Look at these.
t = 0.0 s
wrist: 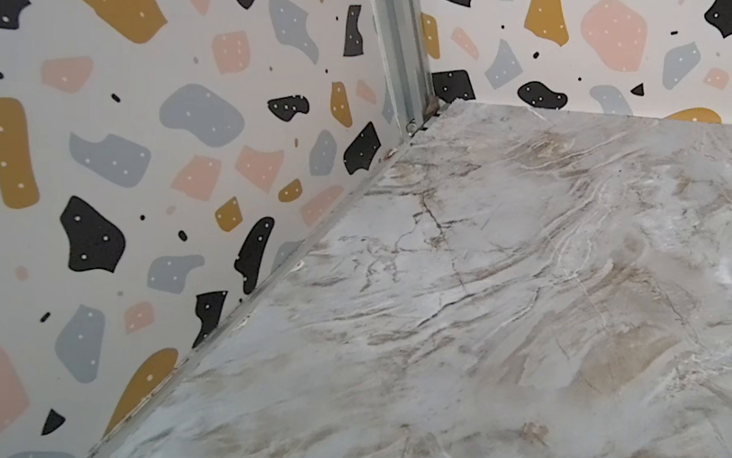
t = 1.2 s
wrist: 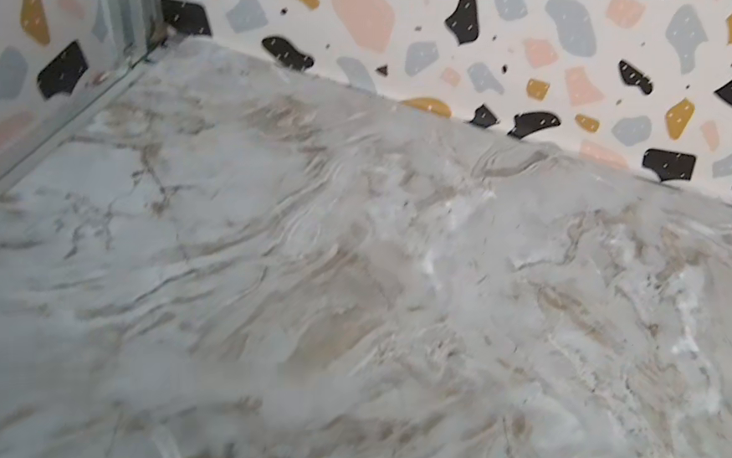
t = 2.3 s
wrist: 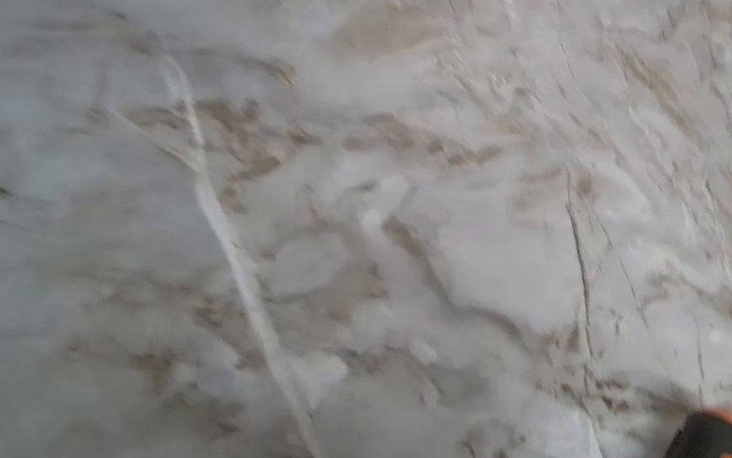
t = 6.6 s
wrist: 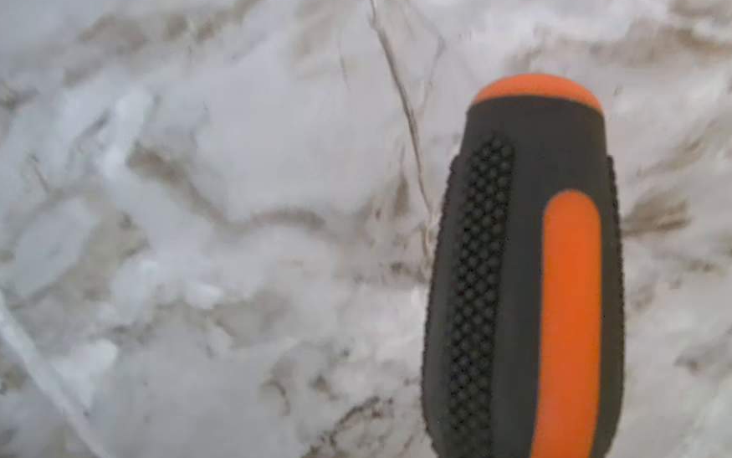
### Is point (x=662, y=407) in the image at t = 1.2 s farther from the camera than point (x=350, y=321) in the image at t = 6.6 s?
Yes

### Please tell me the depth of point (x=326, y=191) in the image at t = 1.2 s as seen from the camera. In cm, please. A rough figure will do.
44 cm

